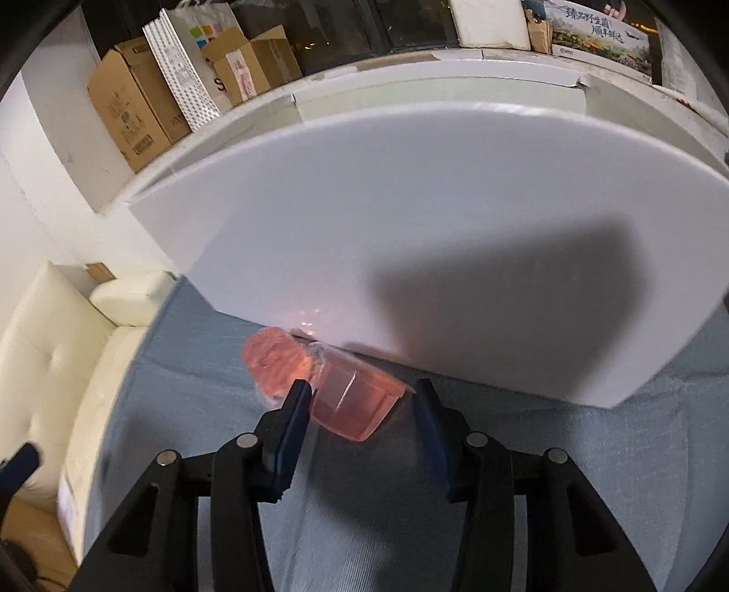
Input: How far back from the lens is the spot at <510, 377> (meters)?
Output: 0.097 m
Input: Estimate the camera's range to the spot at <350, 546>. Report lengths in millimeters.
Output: 87 mm
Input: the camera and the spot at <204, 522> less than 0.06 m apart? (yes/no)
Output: no
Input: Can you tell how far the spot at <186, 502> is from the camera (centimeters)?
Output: 5.1 cm
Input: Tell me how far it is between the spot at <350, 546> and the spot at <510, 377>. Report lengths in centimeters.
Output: 9.6 cm
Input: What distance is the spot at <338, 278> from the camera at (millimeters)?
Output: 90 mm
